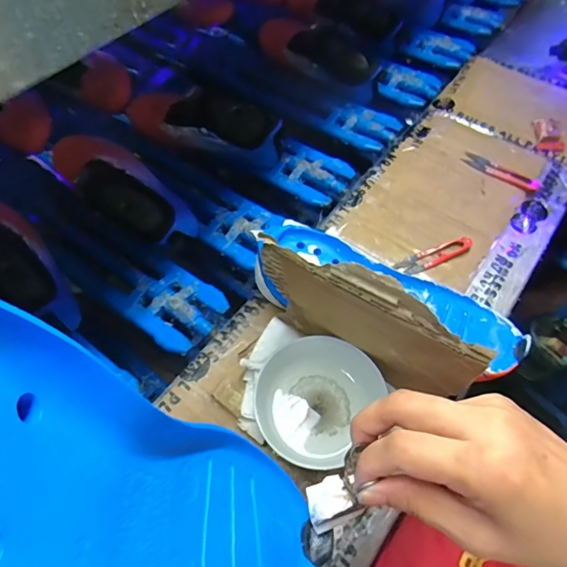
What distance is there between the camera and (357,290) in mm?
297

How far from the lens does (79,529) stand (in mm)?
129

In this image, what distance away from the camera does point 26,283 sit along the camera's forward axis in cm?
45.8

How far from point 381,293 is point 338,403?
0.529 feet

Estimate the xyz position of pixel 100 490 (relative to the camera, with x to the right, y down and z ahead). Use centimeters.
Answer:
(-5.8, 6.6, 14.1)

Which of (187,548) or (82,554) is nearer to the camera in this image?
(82,554)

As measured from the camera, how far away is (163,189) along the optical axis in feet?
1.949

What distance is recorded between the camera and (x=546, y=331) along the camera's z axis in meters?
0.859

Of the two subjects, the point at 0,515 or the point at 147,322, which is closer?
the point at 0,515

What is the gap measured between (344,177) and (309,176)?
5.4cm

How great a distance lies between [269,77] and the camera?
2.610 ft

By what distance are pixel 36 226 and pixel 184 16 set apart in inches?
21.67

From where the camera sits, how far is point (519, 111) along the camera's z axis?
680mm

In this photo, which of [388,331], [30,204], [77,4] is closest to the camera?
[77,4]

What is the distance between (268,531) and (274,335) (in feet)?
0.760

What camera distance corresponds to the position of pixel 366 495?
233 mm

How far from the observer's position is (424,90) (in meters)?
0.766

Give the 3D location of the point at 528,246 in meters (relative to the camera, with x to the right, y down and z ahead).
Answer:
(0.299, -0.045, 0.545)

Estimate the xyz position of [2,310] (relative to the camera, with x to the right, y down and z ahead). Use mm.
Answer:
(-76, 7, 120)

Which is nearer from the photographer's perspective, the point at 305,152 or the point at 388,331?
the point at 388,331

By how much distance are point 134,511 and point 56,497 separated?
3.6 cm

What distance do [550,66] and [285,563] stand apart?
858 millimetres

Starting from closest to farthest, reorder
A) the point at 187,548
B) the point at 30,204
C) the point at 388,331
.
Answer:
the point at 187,548
the point at 388,331
the point at 30,204
